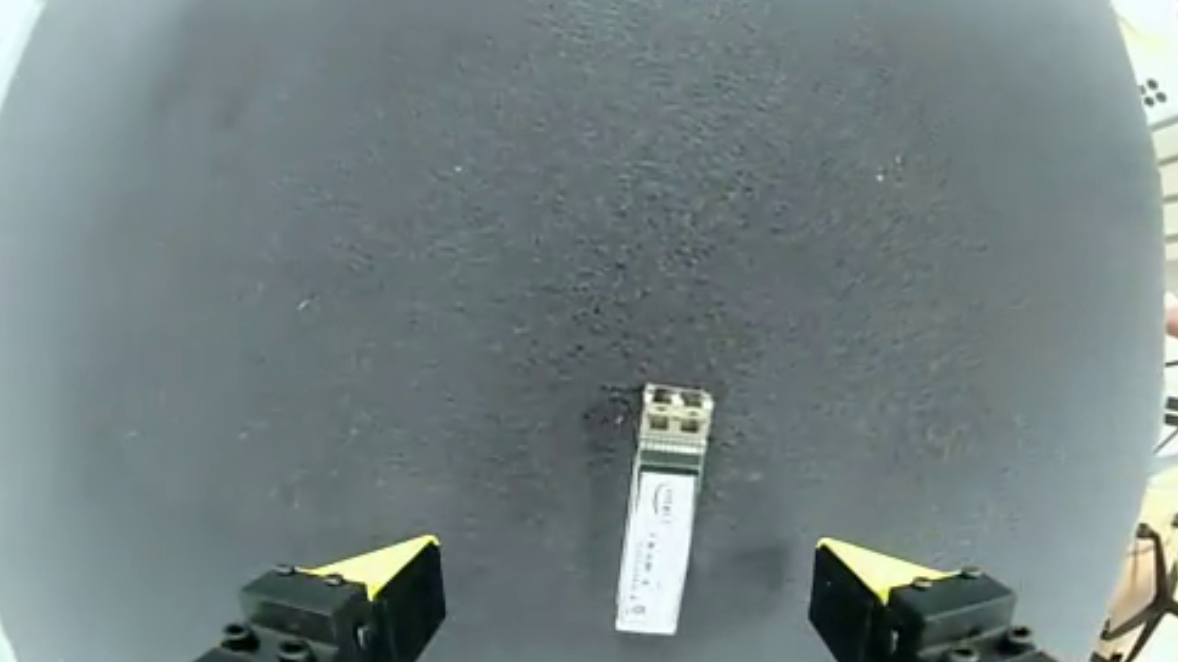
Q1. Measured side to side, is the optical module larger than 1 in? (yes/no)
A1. No.

